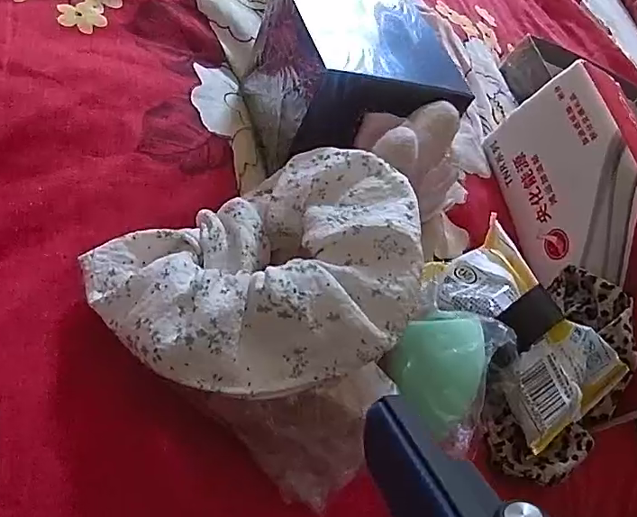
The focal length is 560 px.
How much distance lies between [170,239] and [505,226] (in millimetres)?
203

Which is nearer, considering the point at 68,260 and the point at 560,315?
the point at 68,260

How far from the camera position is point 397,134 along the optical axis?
0.201m

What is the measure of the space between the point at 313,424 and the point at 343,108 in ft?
0.394

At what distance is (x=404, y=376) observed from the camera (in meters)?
0.199

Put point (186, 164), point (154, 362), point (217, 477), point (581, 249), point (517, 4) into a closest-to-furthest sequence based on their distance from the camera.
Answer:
point (154, 362), point (217, 477), point (186, 164), point (581, 249), point (517, 4)

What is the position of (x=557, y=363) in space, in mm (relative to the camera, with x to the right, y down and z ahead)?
(107, 45, 226)

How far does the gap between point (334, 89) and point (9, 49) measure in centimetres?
13.8

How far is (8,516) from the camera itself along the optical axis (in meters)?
0.131

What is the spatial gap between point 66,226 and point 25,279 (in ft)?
0.084

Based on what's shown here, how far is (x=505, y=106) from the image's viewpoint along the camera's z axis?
1.203ft

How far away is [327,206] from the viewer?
0.591 ft

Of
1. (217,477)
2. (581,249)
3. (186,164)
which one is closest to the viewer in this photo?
(217,477)

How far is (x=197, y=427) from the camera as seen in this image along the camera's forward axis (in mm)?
170

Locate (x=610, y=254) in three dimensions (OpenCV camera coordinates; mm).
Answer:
(150, -2, 254)

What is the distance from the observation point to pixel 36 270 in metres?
0.171

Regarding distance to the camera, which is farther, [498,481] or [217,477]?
[498,481]

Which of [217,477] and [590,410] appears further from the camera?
[590,410]

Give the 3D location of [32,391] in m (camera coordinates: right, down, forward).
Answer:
(-0.087, 0.042, 0.152)

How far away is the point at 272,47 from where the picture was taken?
23.8cm

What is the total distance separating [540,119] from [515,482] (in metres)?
0.187

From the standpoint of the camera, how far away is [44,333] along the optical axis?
0.534ft

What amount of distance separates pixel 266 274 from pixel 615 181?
198 millimetres
